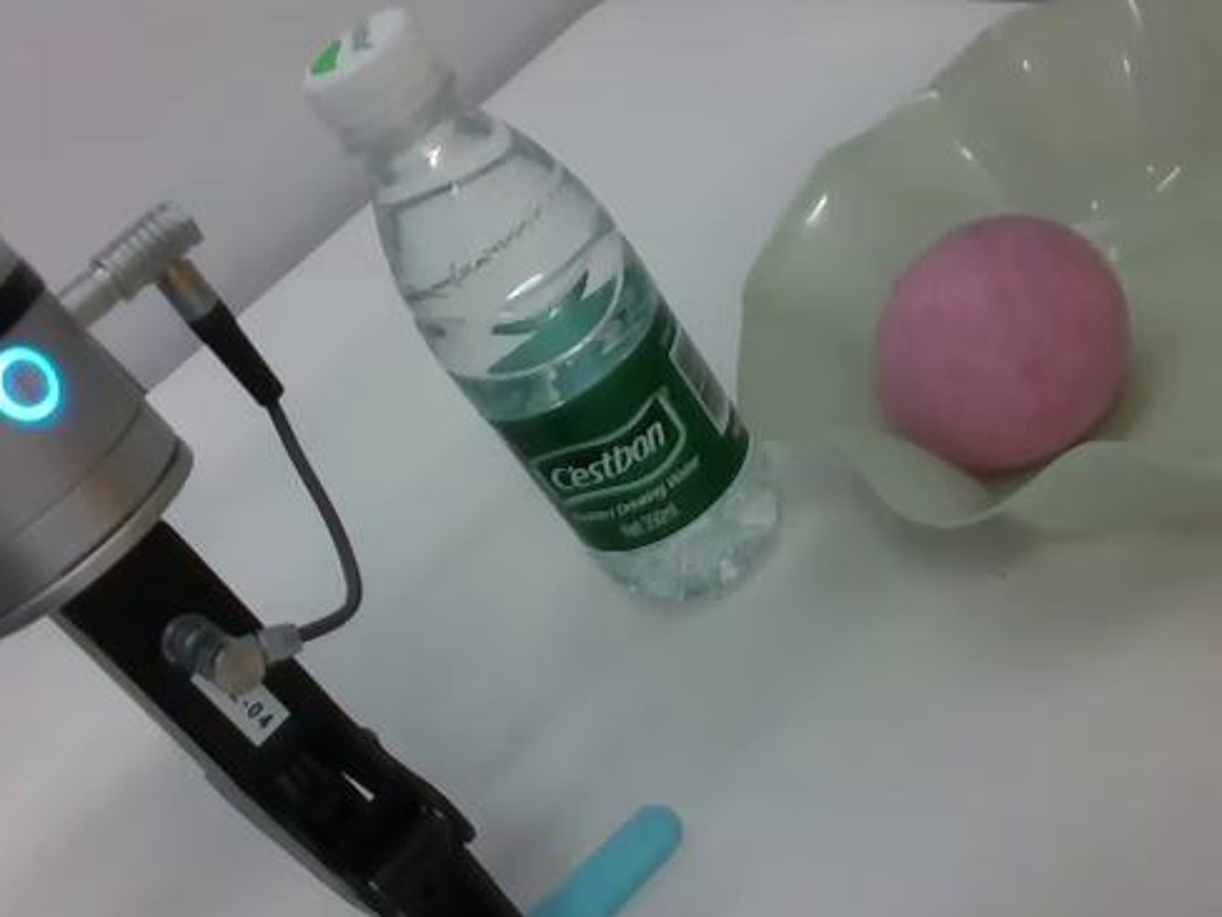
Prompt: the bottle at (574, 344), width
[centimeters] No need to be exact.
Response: 6 cm

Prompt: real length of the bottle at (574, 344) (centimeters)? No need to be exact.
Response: 18 cm

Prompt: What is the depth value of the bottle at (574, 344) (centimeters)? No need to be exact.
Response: 38 cm

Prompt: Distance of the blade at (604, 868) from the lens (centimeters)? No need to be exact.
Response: 38 cm

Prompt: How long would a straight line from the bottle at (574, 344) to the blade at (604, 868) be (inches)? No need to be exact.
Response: 5 in

